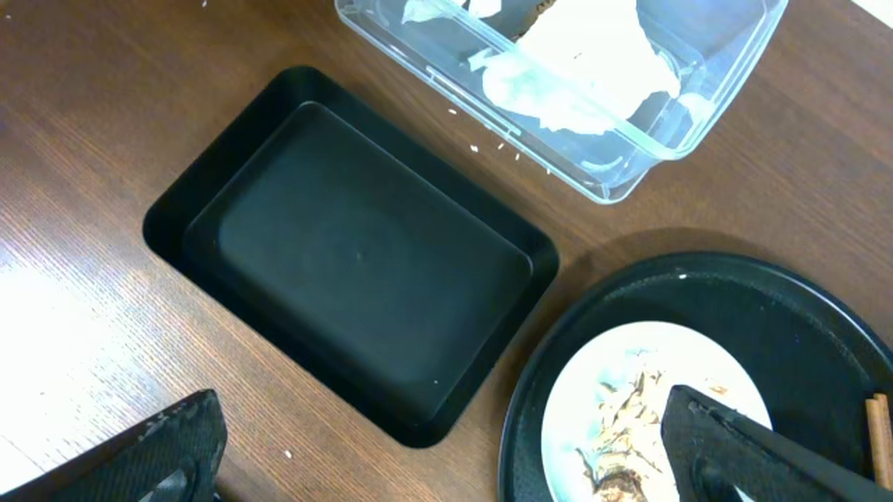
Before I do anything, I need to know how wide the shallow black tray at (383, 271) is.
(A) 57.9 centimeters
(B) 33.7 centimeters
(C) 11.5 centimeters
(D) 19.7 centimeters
(D)
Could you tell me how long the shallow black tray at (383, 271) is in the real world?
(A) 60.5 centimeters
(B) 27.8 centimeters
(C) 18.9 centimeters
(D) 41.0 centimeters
(B)
